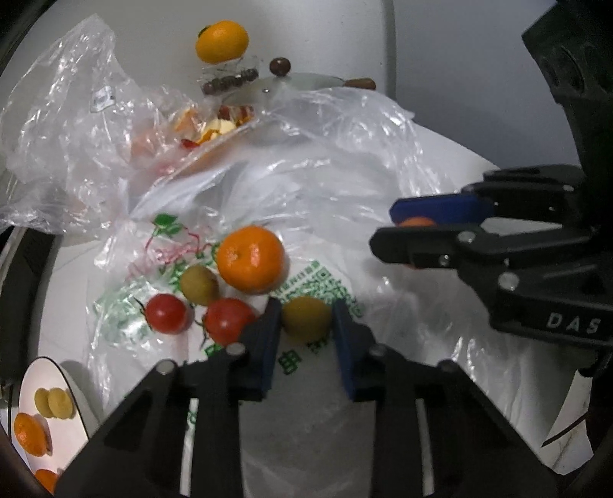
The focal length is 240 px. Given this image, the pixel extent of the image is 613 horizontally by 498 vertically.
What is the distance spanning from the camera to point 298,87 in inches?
10.23

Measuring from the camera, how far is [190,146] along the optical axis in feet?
0.789

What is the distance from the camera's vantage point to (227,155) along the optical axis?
0.485ft

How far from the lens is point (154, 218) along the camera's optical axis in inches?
5.60

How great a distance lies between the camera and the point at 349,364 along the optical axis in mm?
75

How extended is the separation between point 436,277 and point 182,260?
0.586 ft

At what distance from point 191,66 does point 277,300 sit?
525mm

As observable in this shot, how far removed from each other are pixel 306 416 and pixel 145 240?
0.508ft

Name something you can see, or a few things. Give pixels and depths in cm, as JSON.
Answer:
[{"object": "mandarin", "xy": [251, 258], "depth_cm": 12.6}, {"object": "printed plastic bag", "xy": [306, 367], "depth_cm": 11.4}, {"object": "yellow-green fruit", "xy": [306, 320], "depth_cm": 10.9}]

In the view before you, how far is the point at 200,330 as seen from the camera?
0.430 ft

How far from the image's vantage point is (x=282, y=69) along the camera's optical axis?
0.774 feet

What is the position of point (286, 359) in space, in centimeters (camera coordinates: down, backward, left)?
(6.1, -11.7, 1.0)

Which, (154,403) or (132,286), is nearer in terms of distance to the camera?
(154,403)

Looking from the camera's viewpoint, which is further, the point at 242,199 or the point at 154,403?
the point at 242,199

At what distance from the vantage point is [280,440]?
87 mm

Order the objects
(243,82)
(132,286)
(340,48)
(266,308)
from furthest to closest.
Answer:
(340,48)
(243,82)
(132,286)
(266,308)

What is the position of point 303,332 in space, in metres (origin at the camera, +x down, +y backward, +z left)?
(0.041, -0.109, 0.001)

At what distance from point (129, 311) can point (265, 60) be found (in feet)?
1.891
